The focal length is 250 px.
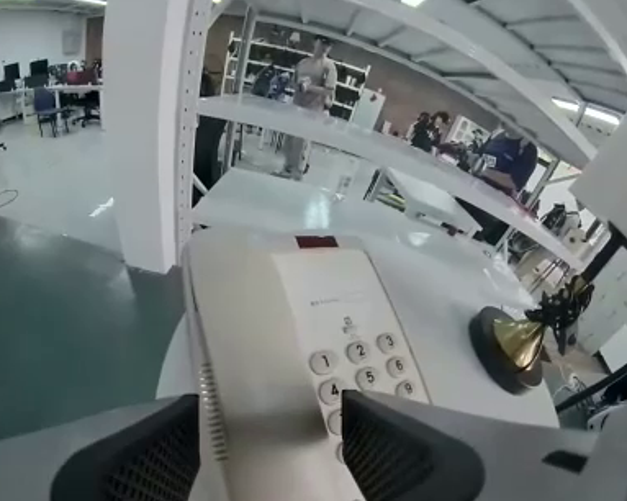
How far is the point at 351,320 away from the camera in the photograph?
0.172 m

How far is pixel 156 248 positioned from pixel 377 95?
5.679 meters

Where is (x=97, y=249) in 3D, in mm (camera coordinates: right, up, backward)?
(-1057, 28, -948)

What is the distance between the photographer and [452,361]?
250 mm

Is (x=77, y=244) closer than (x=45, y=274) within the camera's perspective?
No

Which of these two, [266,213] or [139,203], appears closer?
[139,203]

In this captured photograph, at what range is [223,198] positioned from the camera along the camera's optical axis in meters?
1.078

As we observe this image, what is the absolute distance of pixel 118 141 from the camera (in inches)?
25.08

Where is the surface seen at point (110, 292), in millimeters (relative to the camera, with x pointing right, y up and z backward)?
(-832, -159, -804)

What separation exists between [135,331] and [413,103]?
20.447 ft

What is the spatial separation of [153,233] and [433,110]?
241.76 inches

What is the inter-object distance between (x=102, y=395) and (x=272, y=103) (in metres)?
1.365

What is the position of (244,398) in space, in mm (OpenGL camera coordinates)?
(-32, -72, -104)

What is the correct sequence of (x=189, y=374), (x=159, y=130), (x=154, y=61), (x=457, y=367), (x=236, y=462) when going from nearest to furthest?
(x=236, y=462), (x=189, y=374), (x=457, y=367), (x=154, y=61), (x=159, y=130)

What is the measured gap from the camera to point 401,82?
4.757 m

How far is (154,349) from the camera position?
0.705 meters

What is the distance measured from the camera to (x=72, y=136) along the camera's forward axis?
2742mm

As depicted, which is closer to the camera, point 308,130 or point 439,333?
point 439,333

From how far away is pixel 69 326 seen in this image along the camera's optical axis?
24.20 inches

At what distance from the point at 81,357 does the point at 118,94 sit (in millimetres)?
870

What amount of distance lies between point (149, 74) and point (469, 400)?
3.142 ft

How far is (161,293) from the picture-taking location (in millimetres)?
895

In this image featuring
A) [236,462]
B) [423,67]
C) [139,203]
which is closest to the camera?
[236,462]
